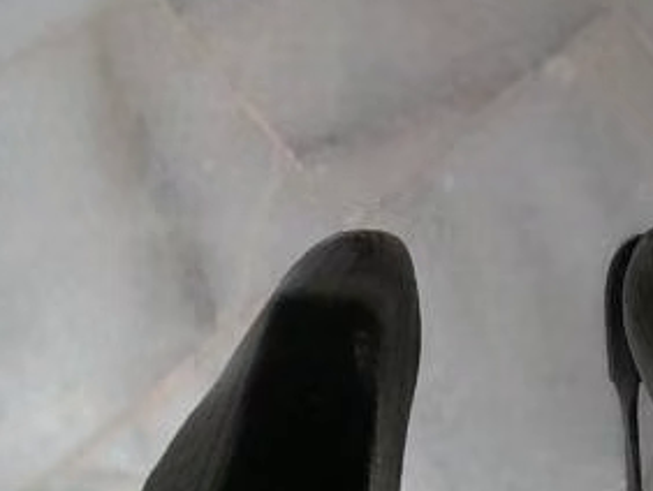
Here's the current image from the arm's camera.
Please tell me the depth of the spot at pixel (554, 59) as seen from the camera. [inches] The depth is 25.4 inches.
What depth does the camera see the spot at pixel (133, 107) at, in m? 0.726 meters or so.
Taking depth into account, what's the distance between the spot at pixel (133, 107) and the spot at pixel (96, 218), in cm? Straight line: 8.8 centimeters.
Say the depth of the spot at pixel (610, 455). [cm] Estimated at 63.0 centimeters.
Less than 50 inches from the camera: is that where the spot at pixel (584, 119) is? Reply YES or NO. YES
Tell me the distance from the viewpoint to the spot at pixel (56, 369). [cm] Looks like 73.8 centimeters.
